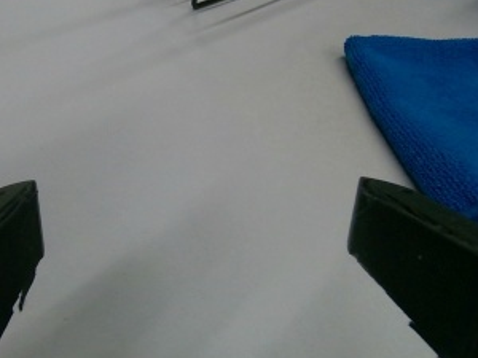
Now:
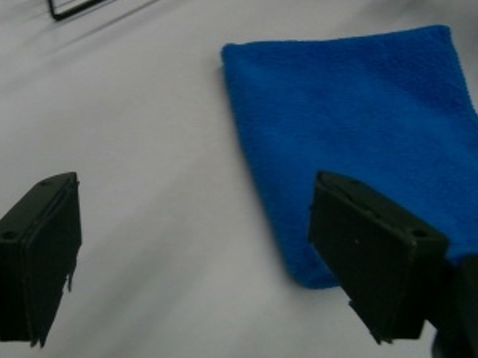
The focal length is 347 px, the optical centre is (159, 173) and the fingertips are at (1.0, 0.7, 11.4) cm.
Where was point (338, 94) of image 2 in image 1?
[456, 84]
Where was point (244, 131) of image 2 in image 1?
[379, 104]
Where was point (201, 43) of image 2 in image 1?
[321, 37]
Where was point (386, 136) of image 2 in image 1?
out of view
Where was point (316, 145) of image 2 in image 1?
[447, 119]
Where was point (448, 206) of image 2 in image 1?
out of view
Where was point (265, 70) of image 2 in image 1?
[389, 58]
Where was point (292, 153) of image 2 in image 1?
[428, 123]
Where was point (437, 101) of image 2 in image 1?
out of view
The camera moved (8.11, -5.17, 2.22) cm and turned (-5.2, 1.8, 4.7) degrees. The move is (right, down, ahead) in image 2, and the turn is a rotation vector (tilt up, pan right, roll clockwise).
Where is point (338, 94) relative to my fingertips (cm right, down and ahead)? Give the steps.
In image 1: (456, 84)
Lens distortion: small
Corrected for the turn = (456, 84) rotated by (5.2, -1.8, -4.7) degrees = (437, 28)
Parallax in x = 437 - 338 = 99 px
Pixels from centre = 437 - 159 = 278 px
Depth = (focal length * move right - pixels from centre * move ahead) / parallax = (347 * 8.11 - 278 * 2.22) / 99 = (2814.17 - 617.16) / 99 = 2197.01 / 99 = 22.2 cm
Right of the camera = (x - centre x) * depth / focal length = (338 - 159) * 22.2 / 347 = 11.5 cm
Down from the camera = (y - centre y) * depth / focal length = (94 - 173) * 22.2 / 347 = -5.1 cm
From the fingertips = (right, down, depth) - fingertips = (11.5, -5.1, 22.2) - (1.0, 0.7, 11.4) = (10.5, -5.8, 10.8) cm
Between the fingers? no
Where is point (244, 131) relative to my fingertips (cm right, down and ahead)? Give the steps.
In image 1: (379, 104)
Lens distortion: small
Corrected for the turn = (379, 104) rotated by (5.2, -1.8, -4.7) degrees = (362, 55)
Parallax in x = 362 - 244 = 118 px
Pixels from centre = 362 - 159 = 203 px
Depth = (focal length * move right - pixels from centre * move ahead) / parallax = (347 * 8.11 - 203 * 2.22) / 118 = (2814.17 - 450.66) / 118 = 2363.51 / 118 = 20.0 cm
Right of the camera = (x - centre x) * depth / focal length = (244 - 159) * 20.0 / 347 = 4.9 cm
Down from the camera = (y - centre y) * depth / focal length = (131 - 173) * 20.0 / 347 = -2.4 cm
From the fingertips = (right, down, depth) - fingertips = (4.9, -2.4, 20.0) - (1.0, 0.7, 11.4) = (3.9, -3.1, 8.6) cm
Between the fingers? no
